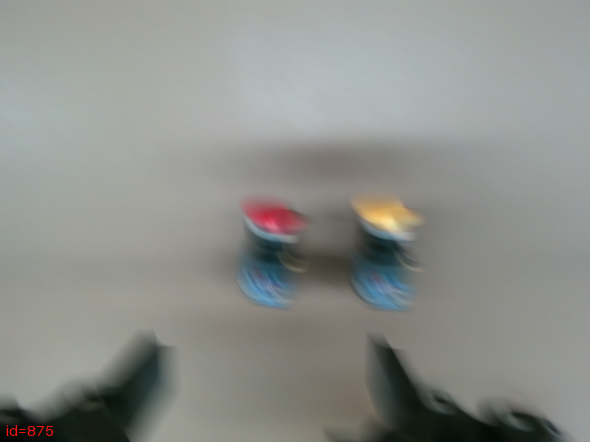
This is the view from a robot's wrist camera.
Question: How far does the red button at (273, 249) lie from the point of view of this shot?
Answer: 28.7 cm.

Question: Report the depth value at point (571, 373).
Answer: 31.9 cm.

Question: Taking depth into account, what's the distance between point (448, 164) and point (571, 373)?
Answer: 22.6 cm.

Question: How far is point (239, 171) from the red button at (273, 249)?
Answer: 7.1 cm.

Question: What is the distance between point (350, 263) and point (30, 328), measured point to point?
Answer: 33.2 cm.

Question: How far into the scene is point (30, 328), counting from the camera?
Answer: 36.3 cm.

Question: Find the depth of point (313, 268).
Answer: 31.6 cm.

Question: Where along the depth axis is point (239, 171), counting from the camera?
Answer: 29.8 cm.

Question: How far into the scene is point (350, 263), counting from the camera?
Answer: 31.1 cm.

